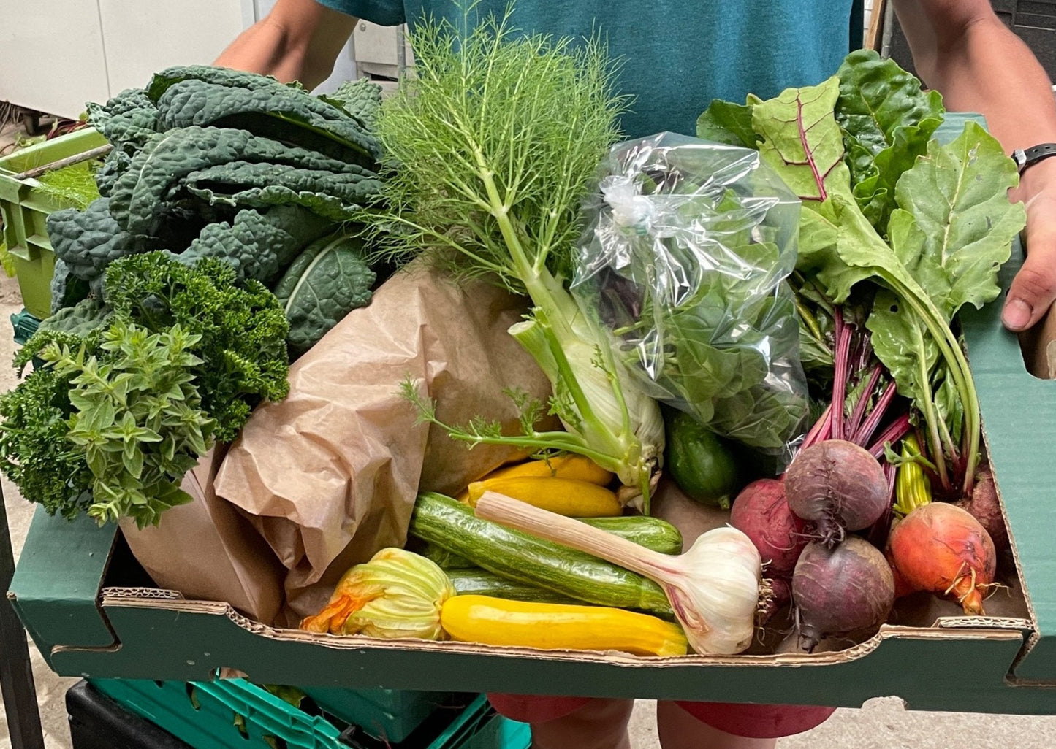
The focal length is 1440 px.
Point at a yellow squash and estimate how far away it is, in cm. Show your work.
Location: (559, 627)
Edges: (441, 616), (685, 639)
Size in pixels = sqrt((685 - 441)**2 + (639 - 616)**2) = 245 px
Physical size ~ 15.5 cm
Depth = focal length * physical size / size in pixels = 1440 * 15.5 / 245 = 91.1 cm
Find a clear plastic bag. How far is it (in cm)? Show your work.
Location: (699, 282)
Edges: (645, 139), (766, 452)
Size in pixels = sqrt((766 - 645)**2 + (452 - 139)**2) = 336 px
Physical size ~ 22.7 cm
Depth = focal length * physical size / size in pixels = 1440 * 22.7 / 336 = 97.3 cm
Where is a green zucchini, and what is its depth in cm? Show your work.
Location: (612, 525)
Edges: (418, 552), (676, 530)
Size in pixels = sqrt((676 - 418)**2 + (552 - 530)**2) = 259 px
Physical size ~ 17.2 cm
Depth = focal length * physical size / size in pixels = 1440 * 17.2 / 259 = 95.6 cm
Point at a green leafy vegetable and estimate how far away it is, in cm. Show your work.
Location: (911, 233)
Edges: (807, 90), (972, 480)
Size in pixels = sqrt((972 - 807)**2 + (480 - 90)**2) = 423 px
Physical size ~ 29.8 cm
Depth = focal length * physical size / size in pixels = 1440 * 29.8 / 423 = 101.4 cm
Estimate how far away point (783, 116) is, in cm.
107.7
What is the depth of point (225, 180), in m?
0.942
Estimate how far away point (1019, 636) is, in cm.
81.3
